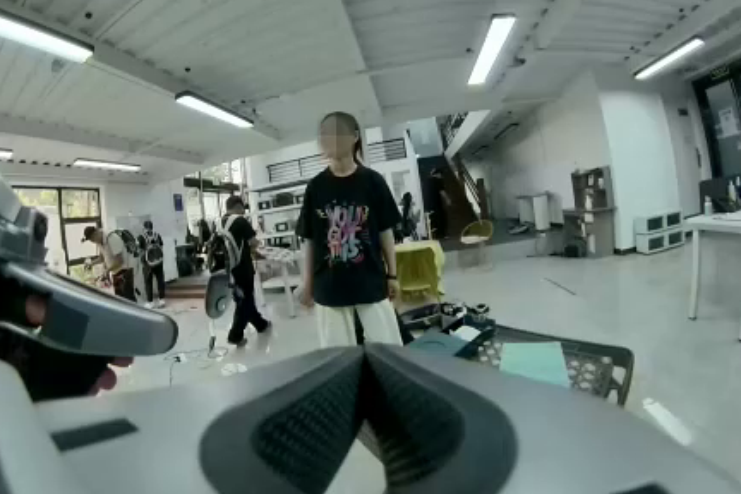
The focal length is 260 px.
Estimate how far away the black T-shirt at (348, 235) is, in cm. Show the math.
Physical size ≈ 60.9 cm
Edge pixels: (348, 175), (348, 306)
Size in pixels = 306 - 175 = 131 px
Distance = focal length × physical size / size in pixels = 260 × 60.9 / 131 = 120.9 cm
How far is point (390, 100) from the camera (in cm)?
410.7
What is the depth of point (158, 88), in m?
2.102
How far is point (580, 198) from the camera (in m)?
3.602
